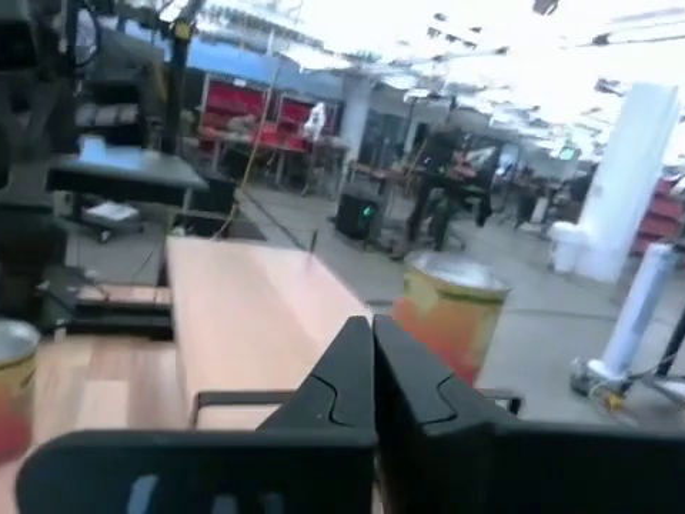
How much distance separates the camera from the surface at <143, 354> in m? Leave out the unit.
0.57
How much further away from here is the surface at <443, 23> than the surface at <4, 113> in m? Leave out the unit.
4.70
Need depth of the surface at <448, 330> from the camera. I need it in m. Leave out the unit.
0.28
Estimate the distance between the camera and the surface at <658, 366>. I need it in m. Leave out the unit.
3.08
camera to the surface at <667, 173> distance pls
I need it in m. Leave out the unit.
4.79
